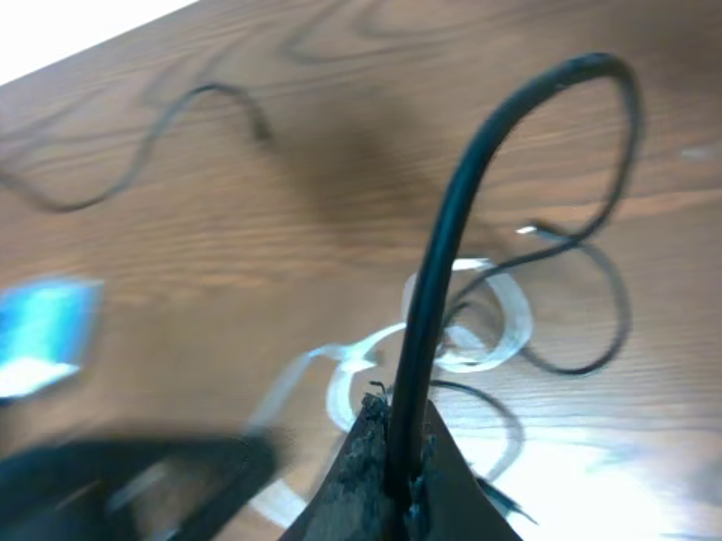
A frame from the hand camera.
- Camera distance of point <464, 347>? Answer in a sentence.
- Along the camera's viewing axis, point <464, 347> is 0.43 m out.
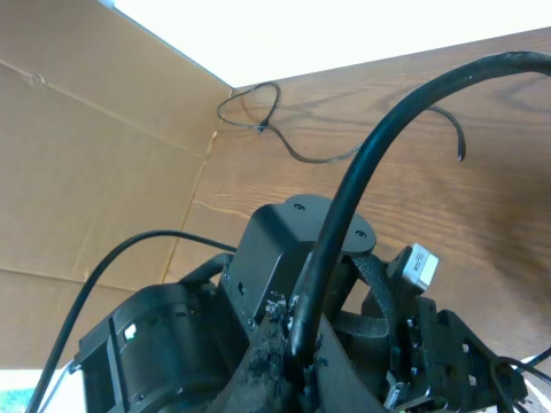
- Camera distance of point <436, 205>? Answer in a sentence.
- Along the camera's viewing axis, point <436, 205> is 0.53 m out.
